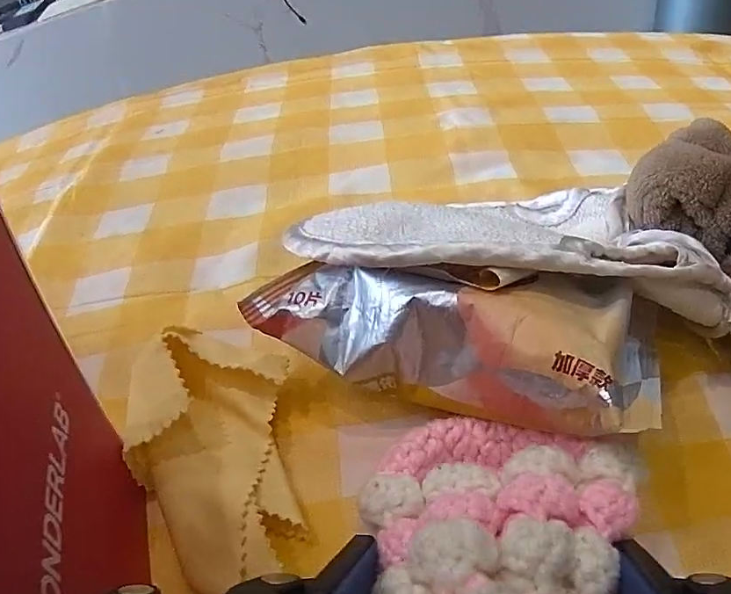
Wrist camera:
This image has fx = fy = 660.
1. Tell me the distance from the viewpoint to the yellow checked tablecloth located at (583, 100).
Around 38.5 centimetres.
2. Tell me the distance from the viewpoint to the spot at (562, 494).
Around 12.9 centimetres.
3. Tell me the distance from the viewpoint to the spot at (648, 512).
Around 17.3 centimetres.
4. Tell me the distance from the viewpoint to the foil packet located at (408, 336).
Around 17.9 centimetres.
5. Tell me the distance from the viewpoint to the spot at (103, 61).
Around 148.4 centimetres.
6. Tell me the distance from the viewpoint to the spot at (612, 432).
Around 15.7 centimetres.
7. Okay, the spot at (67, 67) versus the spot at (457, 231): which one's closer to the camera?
The spot at (457, 231).
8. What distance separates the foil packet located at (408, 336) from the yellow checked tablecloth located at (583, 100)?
Around 27.5 centimetres.
